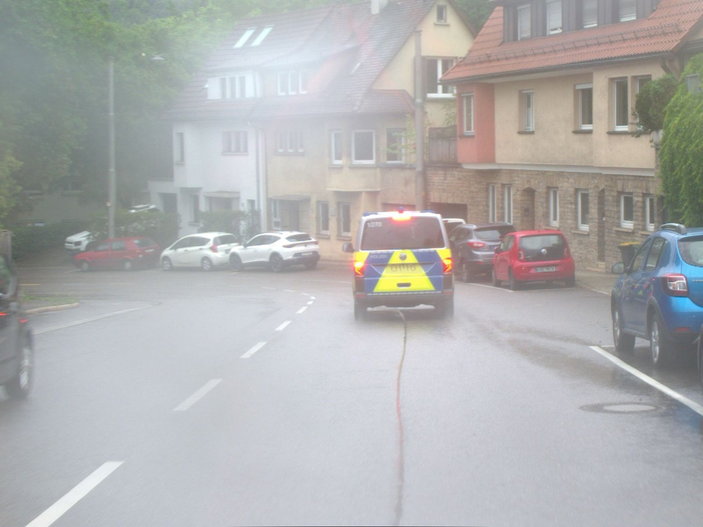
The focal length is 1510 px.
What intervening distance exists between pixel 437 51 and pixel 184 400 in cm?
4622

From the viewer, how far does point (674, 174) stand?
32.4 meters

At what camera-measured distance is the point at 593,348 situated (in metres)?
19.8

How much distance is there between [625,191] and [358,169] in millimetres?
19214

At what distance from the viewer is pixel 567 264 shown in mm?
37589

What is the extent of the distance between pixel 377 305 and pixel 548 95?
21.3 meters

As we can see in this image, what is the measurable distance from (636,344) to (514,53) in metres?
31.0

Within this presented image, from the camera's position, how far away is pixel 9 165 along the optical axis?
33.3 metres

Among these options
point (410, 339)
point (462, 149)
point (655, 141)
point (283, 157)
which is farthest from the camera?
point (283, 157)

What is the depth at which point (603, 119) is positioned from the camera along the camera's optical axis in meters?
44.6

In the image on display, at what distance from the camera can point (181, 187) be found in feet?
242

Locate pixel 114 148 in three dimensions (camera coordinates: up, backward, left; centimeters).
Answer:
(593, -7832, 1231)

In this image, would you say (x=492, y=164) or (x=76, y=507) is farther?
(x=492, y=164)

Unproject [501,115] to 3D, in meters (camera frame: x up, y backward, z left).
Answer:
(4.88, -50.03, -4.98)

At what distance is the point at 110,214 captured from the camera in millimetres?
69345

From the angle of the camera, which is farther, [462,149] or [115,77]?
[115,77]

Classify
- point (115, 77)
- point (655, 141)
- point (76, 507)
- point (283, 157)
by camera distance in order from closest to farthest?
point (76, 507) → point (655, 141) → point (283, 157) → point (115, 77)

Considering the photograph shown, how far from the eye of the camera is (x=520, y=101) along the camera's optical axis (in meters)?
48.7

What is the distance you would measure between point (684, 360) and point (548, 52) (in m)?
30.5

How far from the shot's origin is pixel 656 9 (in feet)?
130

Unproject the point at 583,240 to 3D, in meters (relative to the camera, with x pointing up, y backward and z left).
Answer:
(0.67, -44.76, -6.90)

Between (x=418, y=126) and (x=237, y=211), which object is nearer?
(x=418, y=126)

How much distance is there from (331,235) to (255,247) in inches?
151
